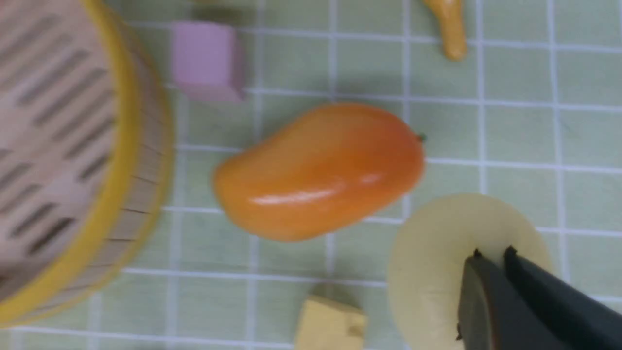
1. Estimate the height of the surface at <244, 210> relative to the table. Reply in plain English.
Relative to the table, the height of the surface at <244, 210> is 43 mm.
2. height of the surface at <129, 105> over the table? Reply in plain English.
Measured up from the table, the surface at <129, 105> is at 64 mm.
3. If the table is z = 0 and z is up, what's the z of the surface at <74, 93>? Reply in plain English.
Measured up from the table, the surface at <74, 93> is at 30 mm.
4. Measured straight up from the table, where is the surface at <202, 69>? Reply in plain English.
Measured up from the table, the surface at <202, 69> is at 37 mm.
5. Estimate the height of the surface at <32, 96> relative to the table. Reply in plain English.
Measured up from the table, the surface at <32, 96> is at 32 mm.
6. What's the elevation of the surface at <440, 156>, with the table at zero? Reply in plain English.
Relative to the table, the height of the surface at <440, 156> is 0 mm.
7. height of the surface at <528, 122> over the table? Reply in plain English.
Measured up from the table, the surface at <528, 122> is at 0 mm.
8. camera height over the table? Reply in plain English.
The camera is 280 mm above the table.
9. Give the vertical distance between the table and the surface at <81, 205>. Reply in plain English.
Measured up from the table, the surface at <81, 205> is at 31 mm.
